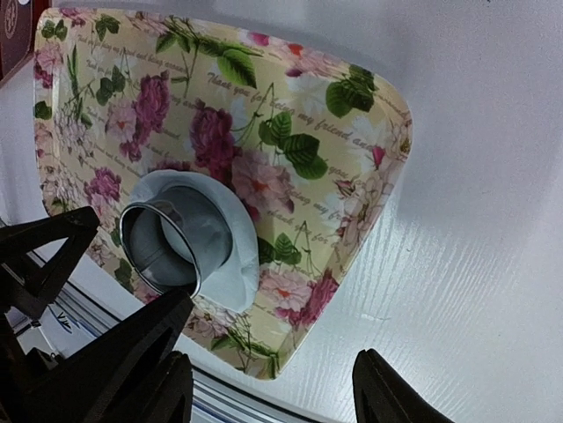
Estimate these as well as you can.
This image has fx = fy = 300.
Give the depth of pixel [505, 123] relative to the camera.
0.094 m
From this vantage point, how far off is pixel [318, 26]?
0.112 m
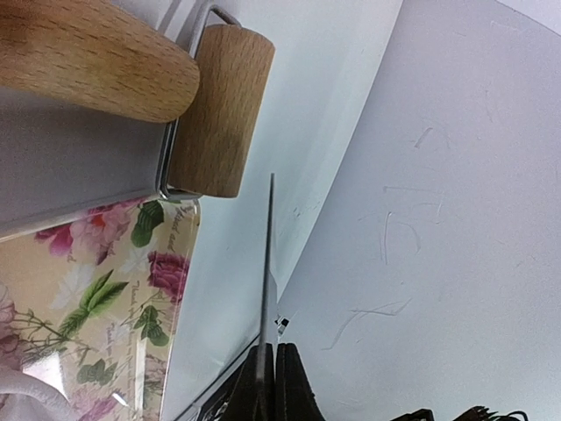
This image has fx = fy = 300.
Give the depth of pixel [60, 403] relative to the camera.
0.071 m
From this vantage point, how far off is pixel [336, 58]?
0.243 m
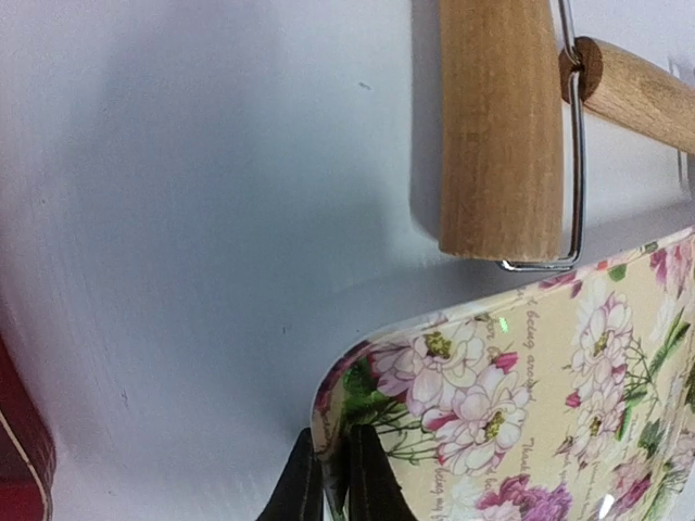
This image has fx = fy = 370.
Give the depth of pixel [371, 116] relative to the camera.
0.092 m
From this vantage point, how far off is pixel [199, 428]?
0.093 m
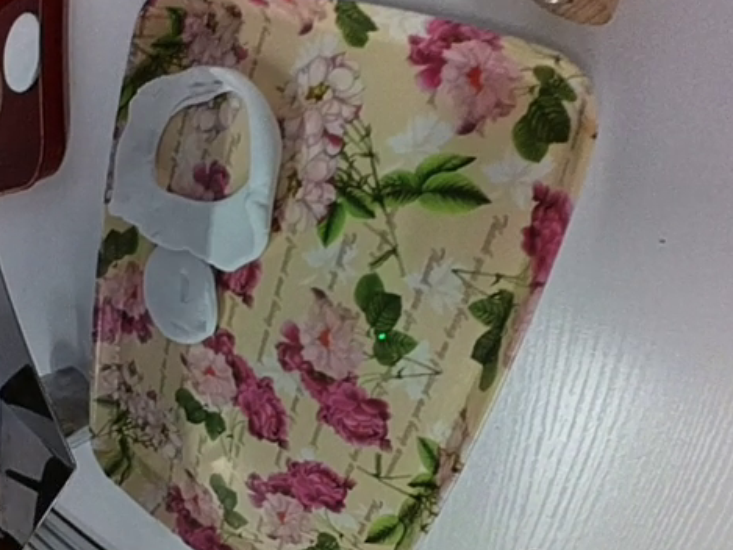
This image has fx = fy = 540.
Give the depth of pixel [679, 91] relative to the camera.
0.149 m
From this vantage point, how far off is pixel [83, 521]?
0.373 m
